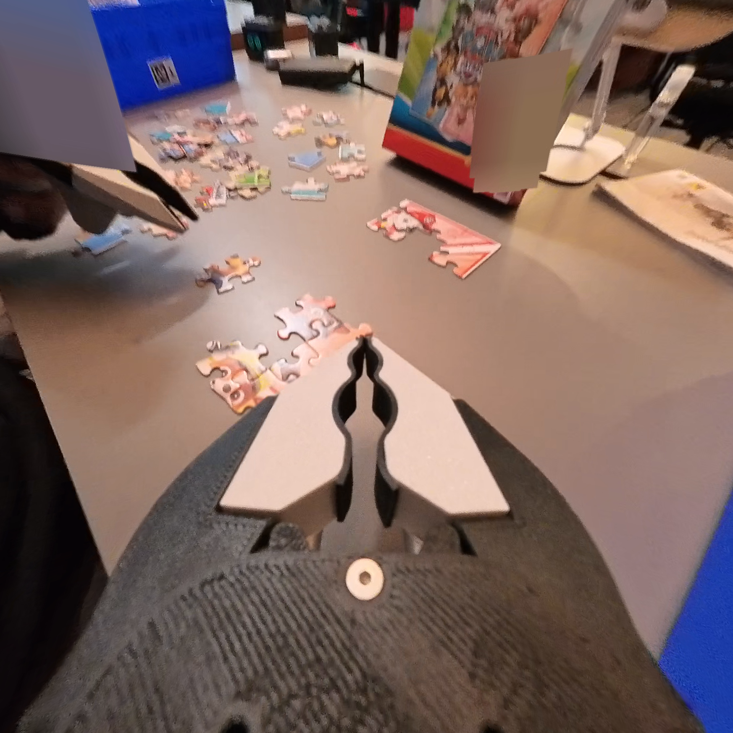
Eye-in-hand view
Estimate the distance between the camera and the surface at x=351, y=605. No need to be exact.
Roughly 2 inches.

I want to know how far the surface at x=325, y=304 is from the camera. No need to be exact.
Roughly 10 inches.

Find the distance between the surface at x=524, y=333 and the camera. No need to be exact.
Roughly 9 inches.

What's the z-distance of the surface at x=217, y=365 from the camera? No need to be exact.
Roughly 8 inches.

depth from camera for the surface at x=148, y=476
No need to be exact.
Roughly 7 inches.

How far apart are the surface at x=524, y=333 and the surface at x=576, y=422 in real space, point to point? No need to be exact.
Roughly 3 inches.

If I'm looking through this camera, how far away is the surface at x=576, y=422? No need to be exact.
Roughly 8 inches.

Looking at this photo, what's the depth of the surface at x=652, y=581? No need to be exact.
Roughly 6 inches.

